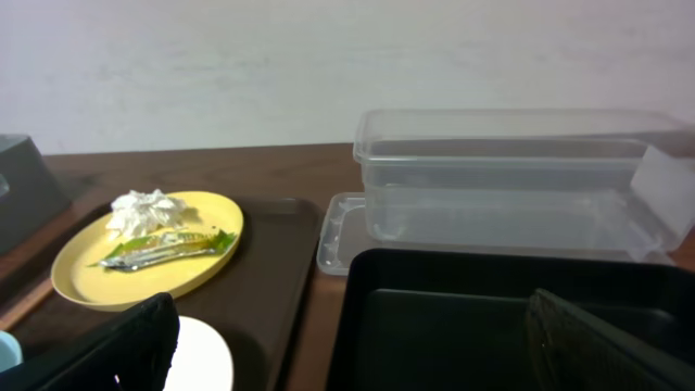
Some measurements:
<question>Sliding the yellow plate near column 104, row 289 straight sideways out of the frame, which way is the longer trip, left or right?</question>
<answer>right</answer>
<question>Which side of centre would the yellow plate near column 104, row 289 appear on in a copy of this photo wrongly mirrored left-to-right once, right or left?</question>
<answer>right</answer>
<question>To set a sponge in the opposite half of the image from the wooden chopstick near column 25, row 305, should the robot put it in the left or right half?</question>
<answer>right</answer>
